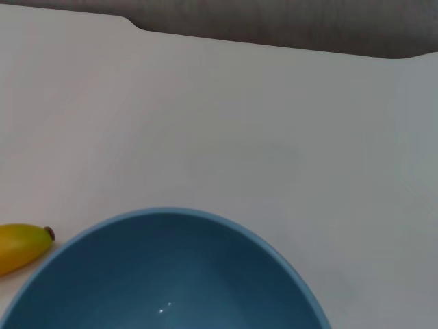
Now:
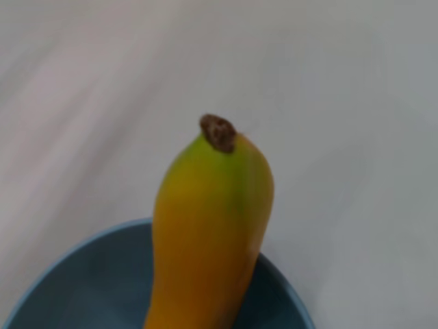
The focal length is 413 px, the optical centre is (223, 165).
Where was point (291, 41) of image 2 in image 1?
[193, 169]
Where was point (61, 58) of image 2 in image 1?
out of view
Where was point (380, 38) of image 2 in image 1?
[261, 168]
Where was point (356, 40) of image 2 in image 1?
[244, 169]
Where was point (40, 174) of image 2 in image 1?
out of view
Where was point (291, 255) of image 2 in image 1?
out of view
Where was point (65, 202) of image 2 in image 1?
out of view
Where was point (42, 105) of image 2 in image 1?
out of view
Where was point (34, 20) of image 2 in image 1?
out of view
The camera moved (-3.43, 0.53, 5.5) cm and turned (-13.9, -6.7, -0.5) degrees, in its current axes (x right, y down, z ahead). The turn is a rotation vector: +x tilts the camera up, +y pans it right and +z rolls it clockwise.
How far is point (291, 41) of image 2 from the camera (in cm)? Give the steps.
Match in image 1: (193, 169)
Lens distortion: small
With the camera's turn undone = (193, 169) rotated by (13.9, 6.7, 0.5) degrees = (242, 67)
Parallax in x = 242 - 291 = -49 px
Pixels from centre = 242 - 223 = 19 px
Depth = (focal length * move right - pixels from centre * move ahead) / parallax = (413 * (-3.43) - 19 * 5.5) / (-49) = (-1416.59 - 104.5) / (-49) = -1521.09 / (-49) = 31.0 cm
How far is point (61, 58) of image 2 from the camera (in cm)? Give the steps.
Match in image 1: out of view, so can't triangulate
Depth: about 35.1 cm
